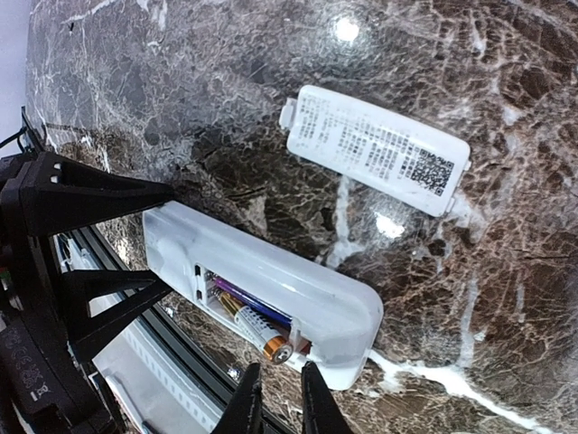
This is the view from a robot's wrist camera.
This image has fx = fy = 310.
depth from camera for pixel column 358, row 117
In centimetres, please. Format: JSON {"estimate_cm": 8.7}
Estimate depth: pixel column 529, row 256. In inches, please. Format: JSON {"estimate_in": 2.8}
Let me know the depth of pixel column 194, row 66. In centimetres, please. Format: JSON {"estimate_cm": 12.7}
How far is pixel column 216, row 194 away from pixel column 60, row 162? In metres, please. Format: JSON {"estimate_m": 0.087}
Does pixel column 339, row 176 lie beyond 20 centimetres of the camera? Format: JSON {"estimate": false}
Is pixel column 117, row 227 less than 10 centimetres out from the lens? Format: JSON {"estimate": false}
